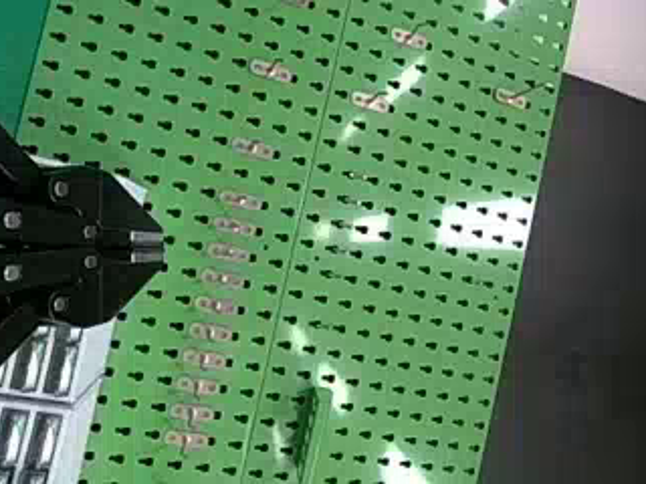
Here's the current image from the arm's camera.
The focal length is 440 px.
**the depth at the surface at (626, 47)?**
It's about 110.3 cm away.

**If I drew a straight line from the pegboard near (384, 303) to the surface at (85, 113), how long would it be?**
Straight line: 64.4 cm.

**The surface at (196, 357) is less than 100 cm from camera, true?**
Yes.

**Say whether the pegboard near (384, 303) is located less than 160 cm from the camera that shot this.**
Yes.

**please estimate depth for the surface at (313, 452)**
Estimated at 77.1 cm.

